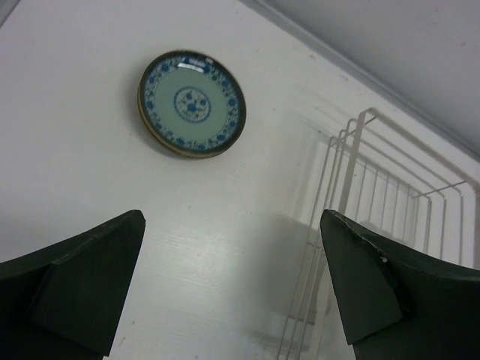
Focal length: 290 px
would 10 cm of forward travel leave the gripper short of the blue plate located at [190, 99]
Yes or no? Yes.
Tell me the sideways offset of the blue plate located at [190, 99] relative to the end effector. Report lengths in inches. left 2.5
